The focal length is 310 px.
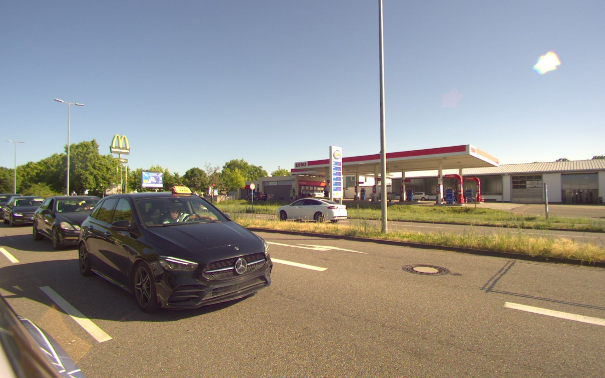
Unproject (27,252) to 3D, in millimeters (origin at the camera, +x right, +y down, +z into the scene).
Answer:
(-7233, 1677, 8427)

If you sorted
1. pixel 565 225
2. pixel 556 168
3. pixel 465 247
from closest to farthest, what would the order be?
1. pixel 465 247
2. pixel 565 225
3. pixel 556 168

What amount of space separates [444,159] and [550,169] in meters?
23.9

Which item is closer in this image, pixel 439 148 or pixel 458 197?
pixel 439 148

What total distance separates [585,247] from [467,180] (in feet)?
128

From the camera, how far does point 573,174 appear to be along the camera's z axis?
43.8 meters

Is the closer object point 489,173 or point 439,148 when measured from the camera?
point 439,148

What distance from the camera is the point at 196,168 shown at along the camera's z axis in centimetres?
7281

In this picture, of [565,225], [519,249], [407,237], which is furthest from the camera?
[565,225]

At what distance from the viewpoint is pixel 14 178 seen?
54195 mm

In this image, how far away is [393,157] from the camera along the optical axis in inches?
1413

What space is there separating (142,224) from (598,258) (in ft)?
27.5

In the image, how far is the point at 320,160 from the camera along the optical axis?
141 feet

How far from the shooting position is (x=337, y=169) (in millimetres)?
31903

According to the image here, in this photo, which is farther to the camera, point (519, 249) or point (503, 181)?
point (503, 181)

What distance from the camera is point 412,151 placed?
113 ft

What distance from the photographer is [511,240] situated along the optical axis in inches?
292

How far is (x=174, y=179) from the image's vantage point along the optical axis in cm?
6847

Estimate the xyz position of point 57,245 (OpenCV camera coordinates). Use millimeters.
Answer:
(-6542, 1531, 8549)

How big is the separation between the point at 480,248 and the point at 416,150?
28.4m

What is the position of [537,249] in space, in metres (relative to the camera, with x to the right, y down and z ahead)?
(5.28, 1.31, 6.92)

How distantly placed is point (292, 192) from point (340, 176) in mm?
22381

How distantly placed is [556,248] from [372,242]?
420 centimetres
